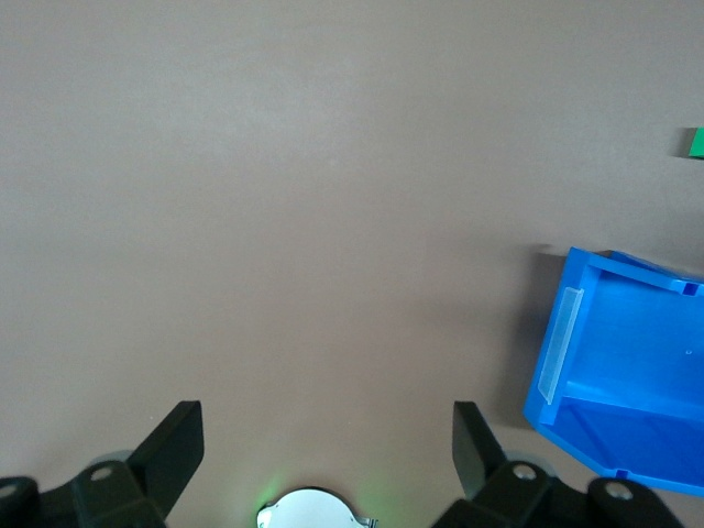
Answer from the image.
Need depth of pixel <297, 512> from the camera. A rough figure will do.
27 in.
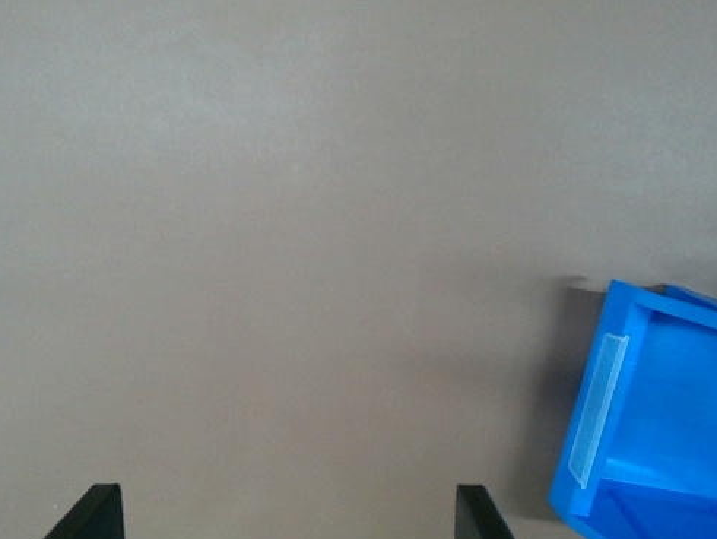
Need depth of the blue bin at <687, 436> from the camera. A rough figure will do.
24 in.
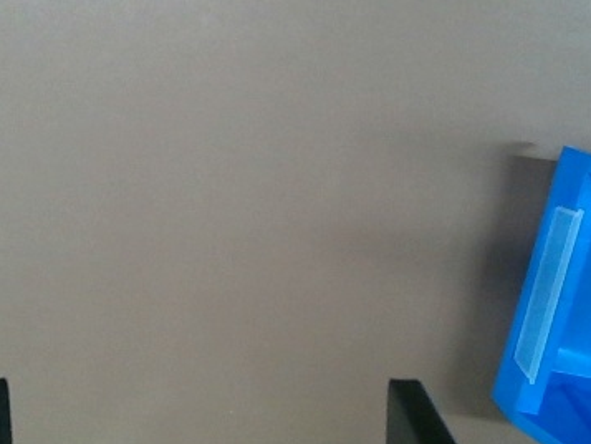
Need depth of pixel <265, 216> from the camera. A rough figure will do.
24 in.
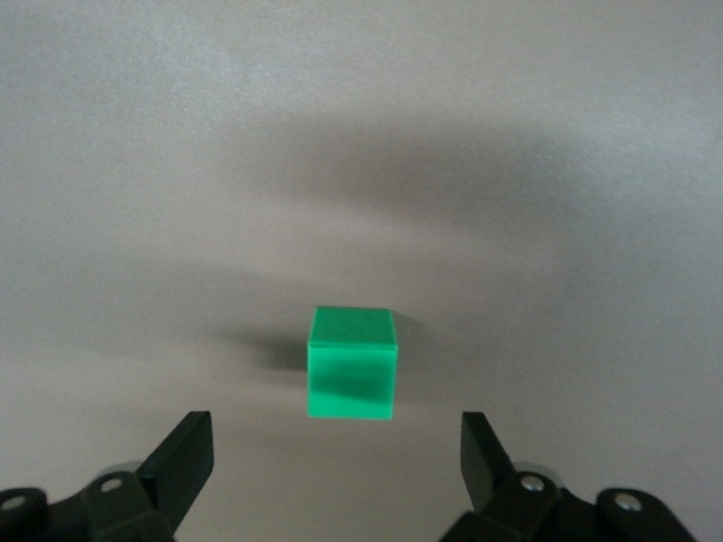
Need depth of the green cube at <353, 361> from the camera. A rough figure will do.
6 in.
